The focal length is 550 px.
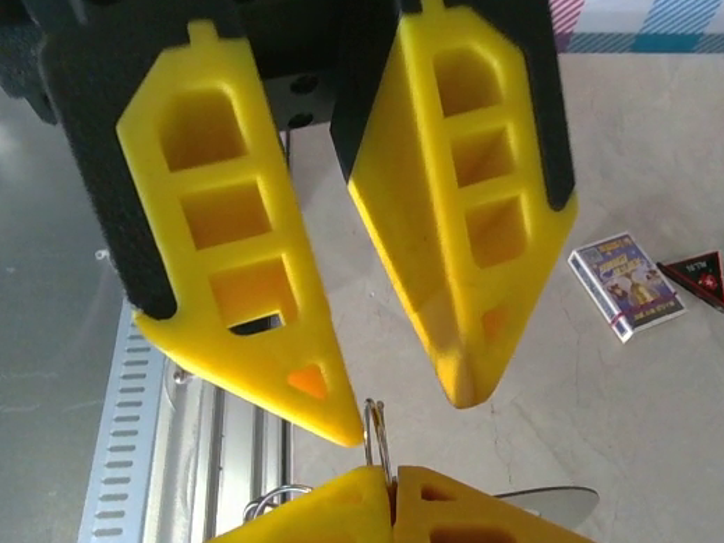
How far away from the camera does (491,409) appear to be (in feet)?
1.335

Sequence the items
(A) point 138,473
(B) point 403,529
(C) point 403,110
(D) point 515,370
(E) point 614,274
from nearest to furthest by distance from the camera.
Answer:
(B) point 403,529 < (C) point 403,110 < (A) point 138,473 < (D) point 515,370 < (E) point 614,274

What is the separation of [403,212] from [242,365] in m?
0.042

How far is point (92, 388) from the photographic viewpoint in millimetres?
409

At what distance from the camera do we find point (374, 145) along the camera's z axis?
11.0cm

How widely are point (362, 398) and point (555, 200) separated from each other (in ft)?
1.110

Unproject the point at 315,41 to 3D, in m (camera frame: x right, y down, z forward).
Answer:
(-0.009, -0.047, 0.113)

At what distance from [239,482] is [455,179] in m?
0.345

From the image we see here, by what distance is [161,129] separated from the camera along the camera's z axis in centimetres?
7.5

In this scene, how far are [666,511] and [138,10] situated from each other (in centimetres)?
43.1

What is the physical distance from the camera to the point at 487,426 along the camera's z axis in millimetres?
399

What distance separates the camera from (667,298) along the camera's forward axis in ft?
1.446

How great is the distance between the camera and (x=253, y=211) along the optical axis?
0.081 m

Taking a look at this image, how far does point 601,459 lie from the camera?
0.387 m

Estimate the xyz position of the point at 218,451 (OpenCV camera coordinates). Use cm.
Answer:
(-10.2, 12.8, 38.7)

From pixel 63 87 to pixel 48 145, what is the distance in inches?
21.46

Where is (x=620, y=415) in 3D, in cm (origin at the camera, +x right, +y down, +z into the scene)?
(19.7, 11.0, 40.5)

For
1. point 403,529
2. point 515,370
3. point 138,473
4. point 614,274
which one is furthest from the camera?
point 614,274

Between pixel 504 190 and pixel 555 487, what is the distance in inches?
13.81

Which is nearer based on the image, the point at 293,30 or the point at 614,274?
the point at 293,30

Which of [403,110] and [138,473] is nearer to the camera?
[403,110]

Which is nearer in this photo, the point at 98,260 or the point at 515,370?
the point at 515,370

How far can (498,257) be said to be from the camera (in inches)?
3.67
